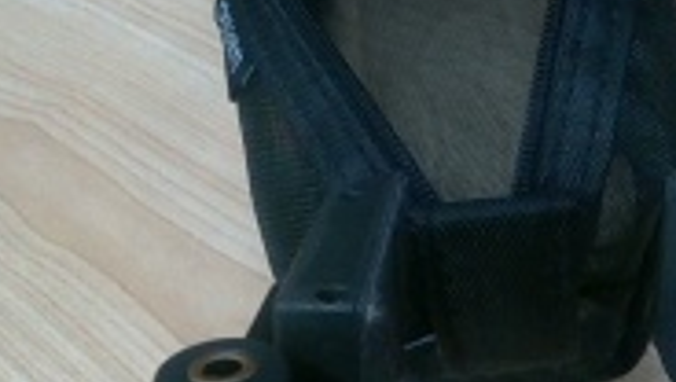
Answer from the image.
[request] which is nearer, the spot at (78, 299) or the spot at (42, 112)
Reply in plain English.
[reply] The spot at (78, 299) is closest.
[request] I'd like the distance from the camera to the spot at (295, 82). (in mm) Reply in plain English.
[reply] 113 mm, roughly.
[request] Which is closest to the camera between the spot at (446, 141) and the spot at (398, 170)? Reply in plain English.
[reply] The spot at (398, 170) is closer.
